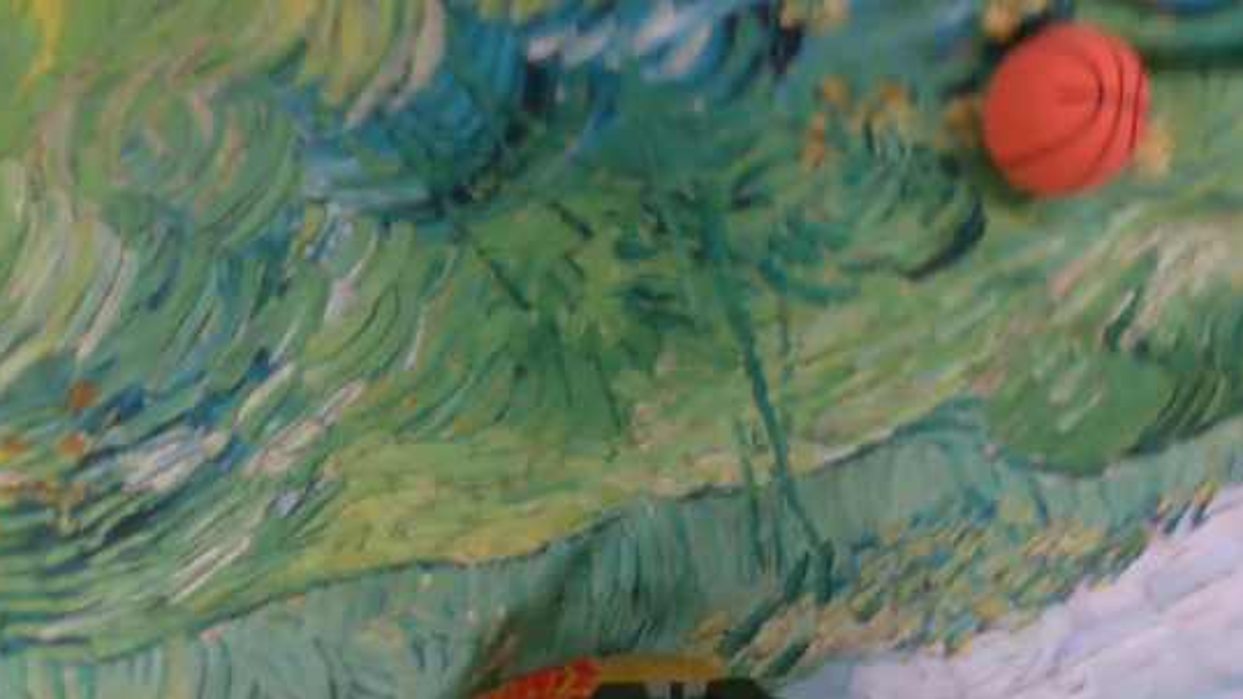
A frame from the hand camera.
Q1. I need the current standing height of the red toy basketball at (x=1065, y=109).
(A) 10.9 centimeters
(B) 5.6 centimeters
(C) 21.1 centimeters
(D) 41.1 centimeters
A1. B

